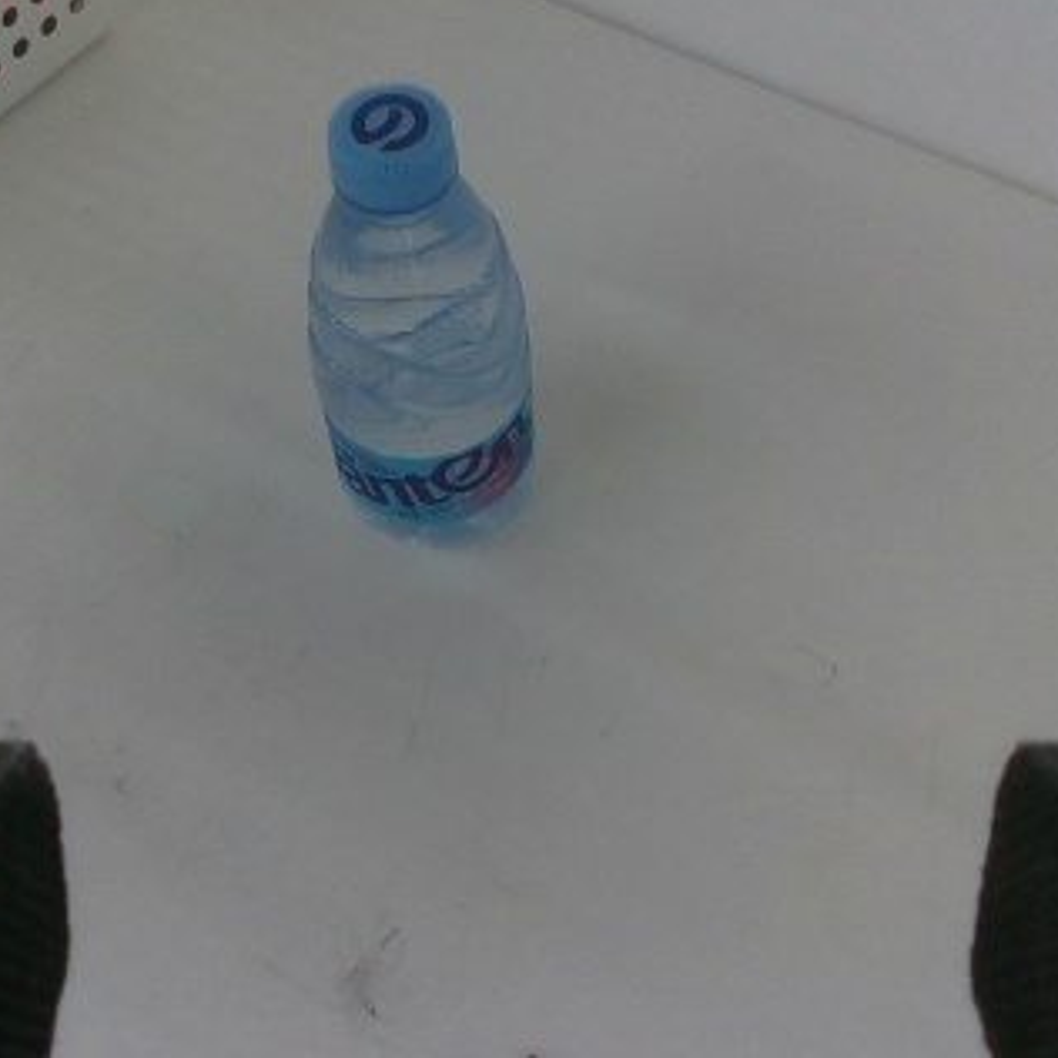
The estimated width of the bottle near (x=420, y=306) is 0.062m.
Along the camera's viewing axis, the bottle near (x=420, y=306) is 0.399m out.
